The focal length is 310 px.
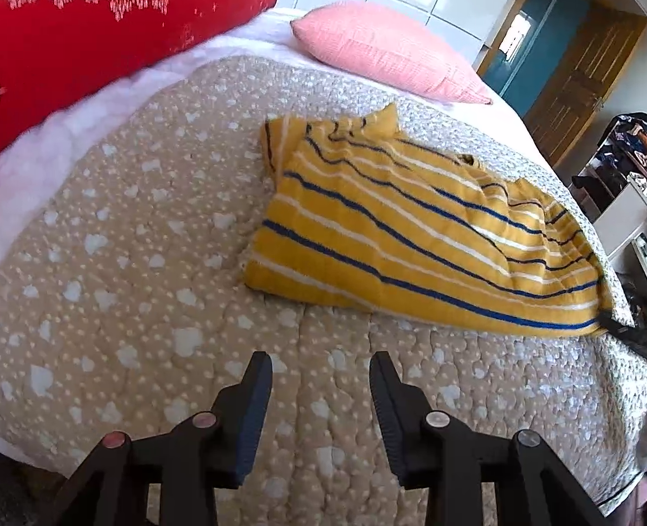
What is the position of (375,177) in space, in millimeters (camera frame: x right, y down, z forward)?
(45, -73, 259)

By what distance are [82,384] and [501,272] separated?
1.087 feet

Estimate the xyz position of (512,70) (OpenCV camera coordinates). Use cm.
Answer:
(184.5, -191.8, 223.7)

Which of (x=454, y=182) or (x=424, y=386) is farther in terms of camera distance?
(x=454, y=182)

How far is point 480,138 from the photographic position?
1.705 feet

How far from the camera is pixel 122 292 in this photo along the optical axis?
0.560 feet

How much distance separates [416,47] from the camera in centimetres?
45.4

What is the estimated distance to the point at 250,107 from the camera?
35.0 cm

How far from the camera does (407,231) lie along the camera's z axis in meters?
0.239

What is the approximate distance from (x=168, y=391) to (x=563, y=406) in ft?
1.089

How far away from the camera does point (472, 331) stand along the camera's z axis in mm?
236

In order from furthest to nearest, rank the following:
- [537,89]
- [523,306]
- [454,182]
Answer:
[537,89] > [454,182] > [523,306]

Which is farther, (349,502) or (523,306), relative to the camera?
(523,306)

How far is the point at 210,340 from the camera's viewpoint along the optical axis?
0.173 metres

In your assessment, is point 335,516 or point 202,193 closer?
point 335,516

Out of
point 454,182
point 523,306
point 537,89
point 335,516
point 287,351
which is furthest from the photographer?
point 537,89

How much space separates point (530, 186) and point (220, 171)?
402 millimetres

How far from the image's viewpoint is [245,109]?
13.46 inches

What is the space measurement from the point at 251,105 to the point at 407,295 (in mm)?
302

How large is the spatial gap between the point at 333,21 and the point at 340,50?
5.8 centimetres

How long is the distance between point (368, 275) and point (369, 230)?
3.6 centimetres

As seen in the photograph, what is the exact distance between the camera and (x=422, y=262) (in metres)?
0.227

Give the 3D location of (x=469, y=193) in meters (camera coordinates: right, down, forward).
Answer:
(0.149, -0.073, 0.293)
